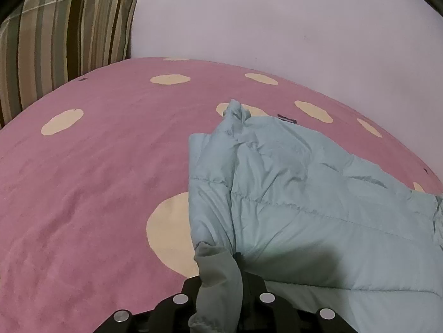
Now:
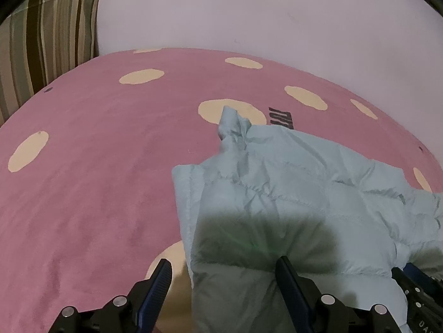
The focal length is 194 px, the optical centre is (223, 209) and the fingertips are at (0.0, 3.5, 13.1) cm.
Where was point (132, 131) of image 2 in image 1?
[158, 116]
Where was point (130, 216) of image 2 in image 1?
[149, 170]
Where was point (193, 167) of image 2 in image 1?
[205, 135]
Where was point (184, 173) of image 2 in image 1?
[198, 139]
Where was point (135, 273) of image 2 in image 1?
[144, 208]
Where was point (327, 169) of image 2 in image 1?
[312, 152]
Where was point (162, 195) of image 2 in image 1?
[178, 159]
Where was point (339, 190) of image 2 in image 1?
[321, 169]
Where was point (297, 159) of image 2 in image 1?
[286, 141]
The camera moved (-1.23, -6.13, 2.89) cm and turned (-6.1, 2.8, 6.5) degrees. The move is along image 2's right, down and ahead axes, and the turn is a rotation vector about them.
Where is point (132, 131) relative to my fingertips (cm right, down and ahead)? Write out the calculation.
In image 1: (158, 116)
Lens distortion: too large to triangulate
Depth by eye: about 22.8 cm
Right of the camera: about -12.4 cm
Down from the camera: about -10.6 cm
From the fingertips = (right, down, depth) - fingertips = (-12.4, -10.6, 22.8) - (0.0, 3.5, 13.1) = (-12.4, -14.1, 9.7) cm
Would closing now pinch that exact spot? no
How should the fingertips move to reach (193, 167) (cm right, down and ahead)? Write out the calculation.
In image 1: (205, 135)
Lens distortion: small
Corrected for the turn = (205, 135) rotated by (6.1, -2.8, -6.5) degrees = (184, 113)
Parallax in y = 113 - 167 = -54 px
Pixels from centre = 113 - 209 = -96 px
Depth = (focal length * move down - pixels from centre * move ahead) / parallax = (194 * (-6.13) - (-96) * 2.89) / (-54) = (-1189.22 - (-277.44)) / (-54) = -911.78 / (-54) = 16.9 cm
Right of the camera = (x - centre x) * depth / focal length = (193 - 223) * 16.9 / 194 = -2.6 cm
Down from the camera = (y - centre y) * depth / focal length = (167 - 209) * 16.9 / 194 = -3.7 cm
From the fingertips = (right, down, depth) - fingertips = (-2.6, -3.7, 16.9) - (0.0, 3.5, 13.1) = (-2.6, -7.2, 3.8) cm
Would closing now pinch that exact spot? no
